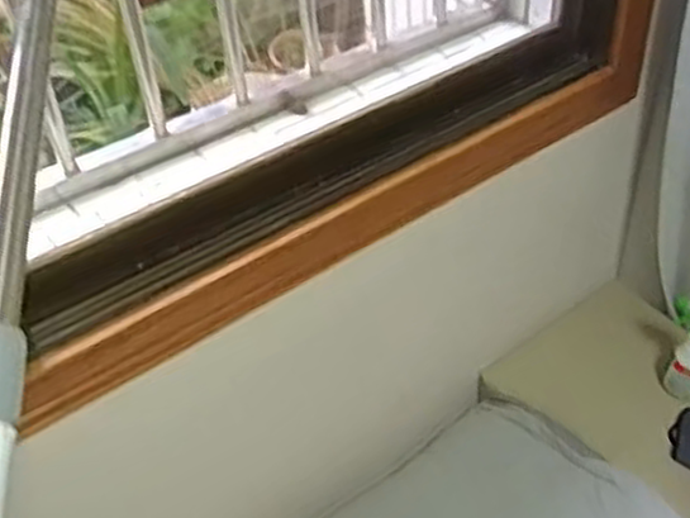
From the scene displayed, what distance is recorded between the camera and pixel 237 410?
1.579 m

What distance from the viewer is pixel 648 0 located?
1.324 m

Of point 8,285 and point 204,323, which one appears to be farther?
point 204,323

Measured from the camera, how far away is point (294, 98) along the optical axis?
1361 millimetres

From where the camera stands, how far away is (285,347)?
1625 mm

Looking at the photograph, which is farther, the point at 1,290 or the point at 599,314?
the point at 599,314

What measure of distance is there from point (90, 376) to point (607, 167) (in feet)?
3.235

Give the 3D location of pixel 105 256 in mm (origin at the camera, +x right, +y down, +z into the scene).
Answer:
(-257, -1, 1082)

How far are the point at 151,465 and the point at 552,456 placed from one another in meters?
0.634

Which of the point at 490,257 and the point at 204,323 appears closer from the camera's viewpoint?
the point at 204,323

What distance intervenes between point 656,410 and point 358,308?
62.6 centimetres

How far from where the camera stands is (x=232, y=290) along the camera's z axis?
1153 millimetres

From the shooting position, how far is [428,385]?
1708 mm

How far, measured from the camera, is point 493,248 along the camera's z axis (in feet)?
5.550

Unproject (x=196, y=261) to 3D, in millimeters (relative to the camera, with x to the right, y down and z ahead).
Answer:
(-169, 5, 1133)

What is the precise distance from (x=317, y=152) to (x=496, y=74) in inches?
12.06

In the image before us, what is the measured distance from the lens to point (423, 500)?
1374 millimetres

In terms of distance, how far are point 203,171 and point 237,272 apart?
0.215 m

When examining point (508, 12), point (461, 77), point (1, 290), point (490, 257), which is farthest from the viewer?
point (490, 257)

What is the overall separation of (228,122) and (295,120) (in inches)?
3.67

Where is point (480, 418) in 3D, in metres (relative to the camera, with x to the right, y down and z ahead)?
(0.234, 0.276, 1.549)

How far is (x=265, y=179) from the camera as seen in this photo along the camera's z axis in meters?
1.159

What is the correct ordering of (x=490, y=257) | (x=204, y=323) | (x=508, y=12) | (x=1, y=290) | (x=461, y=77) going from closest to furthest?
(x=1, y=290), (x=204, y=323), (x=461, y=77), (x=508, y=12), (x=490, y=257)
